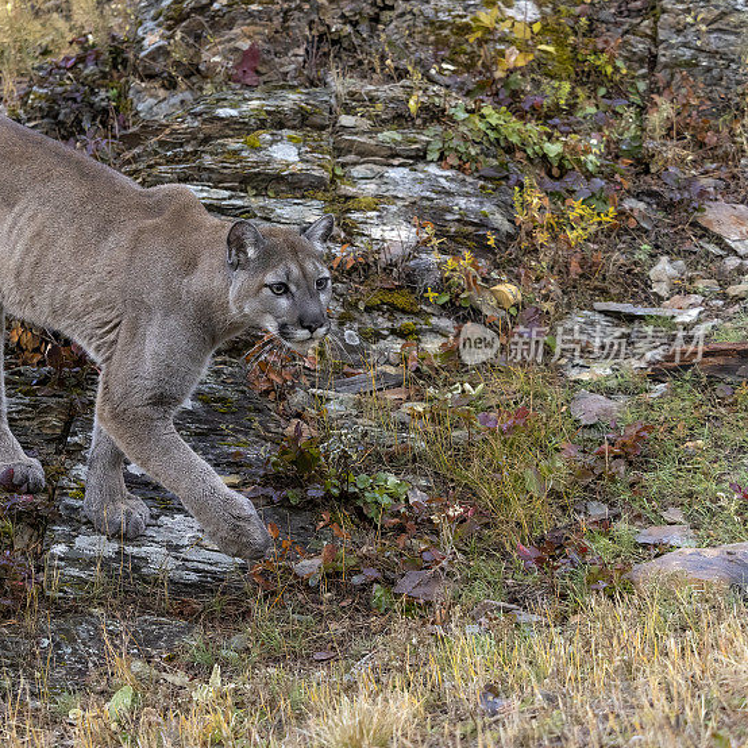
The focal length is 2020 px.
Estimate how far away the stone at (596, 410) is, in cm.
1340.6
